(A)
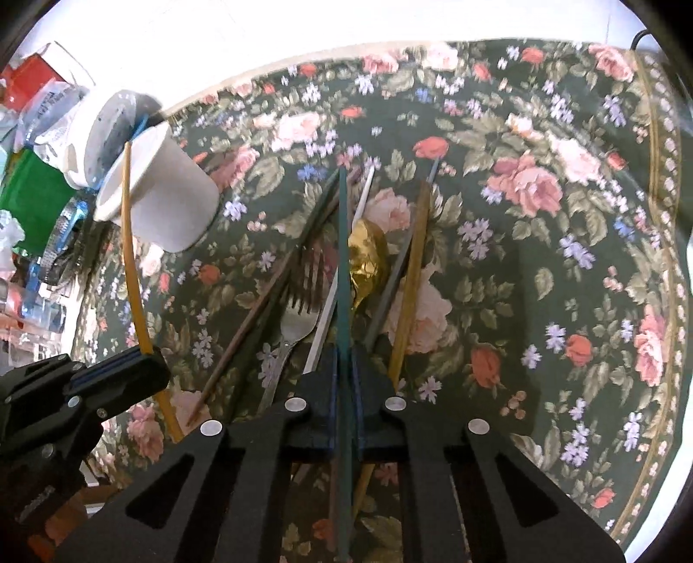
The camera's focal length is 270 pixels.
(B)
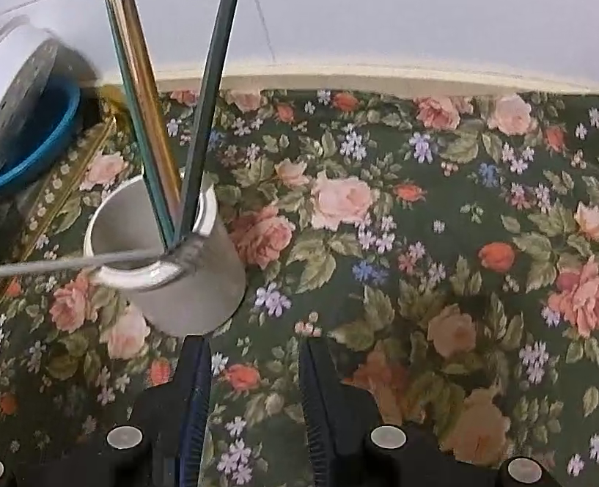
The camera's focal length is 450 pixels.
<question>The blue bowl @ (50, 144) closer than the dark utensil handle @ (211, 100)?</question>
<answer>no</answer>
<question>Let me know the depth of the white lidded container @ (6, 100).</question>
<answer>35.6 centimetres.</answer>
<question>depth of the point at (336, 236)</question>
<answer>Depth: 35.4 centimetres.</answer>
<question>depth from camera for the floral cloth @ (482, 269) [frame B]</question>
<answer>Depth: 31.3 centimetres.</answer>
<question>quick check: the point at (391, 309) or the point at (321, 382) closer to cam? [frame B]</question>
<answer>The point at (321, 382) is closer to the camera.</answer>
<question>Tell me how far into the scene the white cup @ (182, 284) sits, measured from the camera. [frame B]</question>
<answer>The white cup @ (182, 284) sits about 26.6 centimetres away.</answer>
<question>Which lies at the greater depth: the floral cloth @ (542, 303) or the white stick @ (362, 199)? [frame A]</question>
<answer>Probably the white stick.</answer>
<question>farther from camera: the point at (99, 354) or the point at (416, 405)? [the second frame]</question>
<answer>My answer is the point at (99, 354).</answer>
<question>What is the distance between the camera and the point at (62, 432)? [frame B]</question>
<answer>The depth is 29.2 centimetres.</answer>
